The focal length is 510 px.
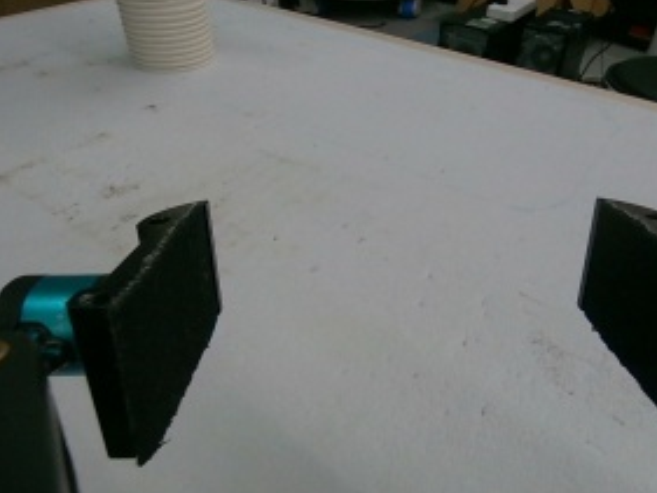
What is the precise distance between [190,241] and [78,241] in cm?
19.5

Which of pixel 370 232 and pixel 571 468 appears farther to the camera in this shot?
pixel 370 232

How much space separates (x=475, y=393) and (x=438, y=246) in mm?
89

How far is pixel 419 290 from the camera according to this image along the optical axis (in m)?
0.234

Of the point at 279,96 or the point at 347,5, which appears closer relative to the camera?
the point at 279,96

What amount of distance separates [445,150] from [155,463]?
0.832ft

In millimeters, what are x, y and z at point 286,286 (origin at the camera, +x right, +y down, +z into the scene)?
(-19, 19, 239)

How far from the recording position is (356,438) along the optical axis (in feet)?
0.584

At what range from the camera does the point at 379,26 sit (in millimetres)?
2638

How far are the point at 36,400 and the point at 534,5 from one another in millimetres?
1884

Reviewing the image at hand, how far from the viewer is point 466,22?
59.80 inches

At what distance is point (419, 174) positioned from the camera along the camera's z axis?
31.4cm

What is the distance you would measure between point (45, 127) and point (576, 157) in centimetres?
36.5

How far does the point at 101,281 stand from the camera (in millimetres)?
80

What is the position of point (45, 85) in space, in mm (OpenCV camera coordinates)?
(-228, -131, 427)

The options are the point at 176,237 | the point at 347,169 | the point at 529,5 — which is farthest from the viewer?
the point at 529,5

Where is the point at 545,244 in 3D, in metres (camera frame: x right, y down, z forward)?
(0.114, -0.001, 0.260)

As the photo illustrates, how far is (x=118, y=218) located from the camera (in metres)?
0.282

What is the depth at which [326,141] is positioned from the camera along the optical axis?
34.7 cm

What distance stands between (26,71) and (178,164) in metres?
0.229

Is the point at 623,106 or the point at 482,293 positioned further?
the point at 623,106

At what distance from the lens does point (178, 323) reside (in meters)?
0.093

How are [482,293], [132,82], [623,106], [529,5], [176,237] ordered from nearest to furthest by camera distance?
[176,237] < [482,293] < [623,106] < [132,82] < [529,5]
